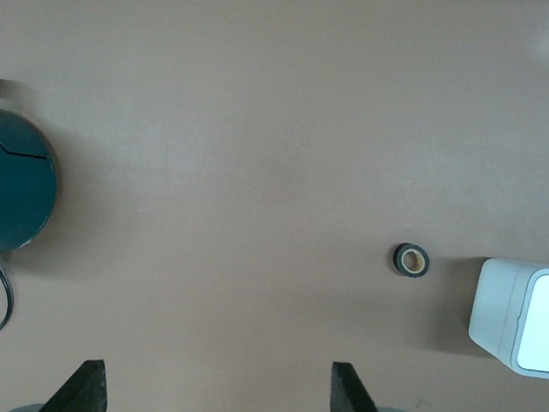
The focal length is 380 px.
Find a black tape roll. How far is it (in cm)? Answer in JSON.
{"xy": [415, 267], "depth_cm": 60.8}
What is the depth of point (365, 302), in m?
0.629
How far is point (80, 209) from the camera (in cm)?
62.3
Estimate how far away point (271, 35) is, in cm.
58.2
